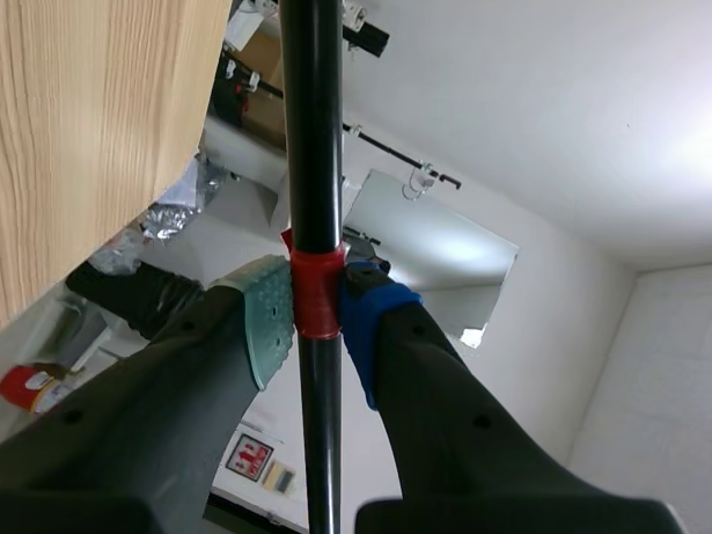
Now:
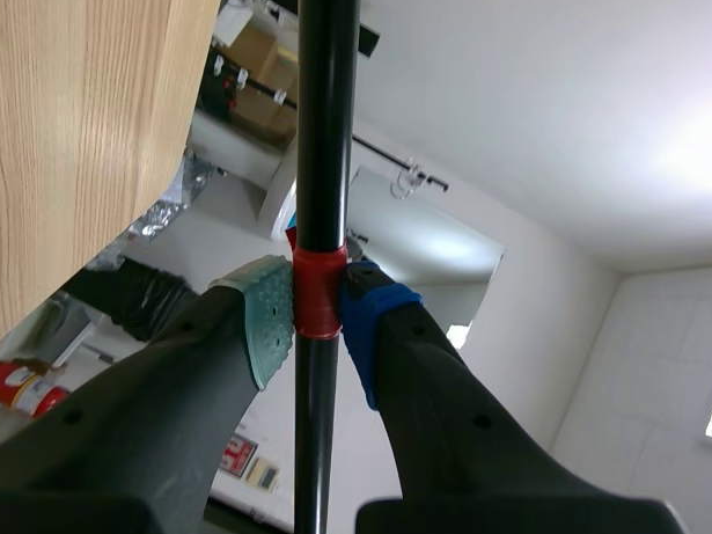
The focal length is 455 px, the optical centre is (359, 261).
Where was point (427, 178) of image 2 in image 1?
[439, 176]
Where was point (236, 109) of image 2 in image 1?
[248, 113]
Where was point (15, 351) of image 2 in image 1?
[35, 356]
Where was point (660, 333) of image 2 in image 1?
[680, 331]
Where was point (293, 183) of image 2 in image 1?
hidden
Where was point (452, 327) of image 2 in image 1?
[466, 330]
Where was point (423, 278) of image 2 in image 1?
[437, 282]
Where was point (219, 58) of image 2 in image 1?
[231, 62]
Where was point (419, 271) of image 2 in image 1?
[433, 275]
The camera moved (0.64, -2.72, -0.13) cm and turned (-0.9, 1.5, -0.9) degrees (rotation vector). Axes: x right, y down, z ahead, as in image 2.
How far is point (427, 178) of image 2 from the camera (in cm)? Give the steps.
Match in image 1: (439, 176)
Lens distortion: small
Corrected for the turn = (439, 176) rotated by (0.9, -1.5, 0.9) degrees = (428, 170)
Shift in y = 170 − 178 = -8 px, too small to triangulate
Depth ≈ 166.7 cm
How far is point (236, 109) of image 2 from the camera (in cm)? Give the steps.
Match in image 1: (248, 113)
Lens distortion: small
Corrected for the turn = (248, 113) rotated by (0.9, -1.5, 0.9) degrees = (237, 102)
Shift in y = 102 − 109 = -7 px, too small to triangulate
Depth ≈ 208.3 cm
